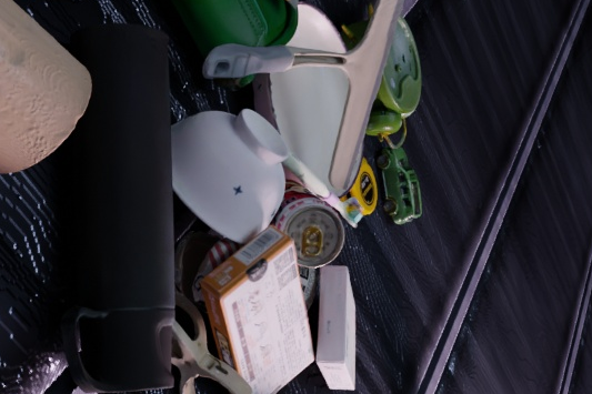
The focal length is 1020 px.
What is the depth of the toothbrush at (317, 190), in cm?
90.2
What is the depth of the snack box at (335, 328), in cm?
92.6
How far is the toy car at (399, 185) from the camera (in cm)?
116.9
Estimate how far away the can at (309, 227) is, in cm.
84.6
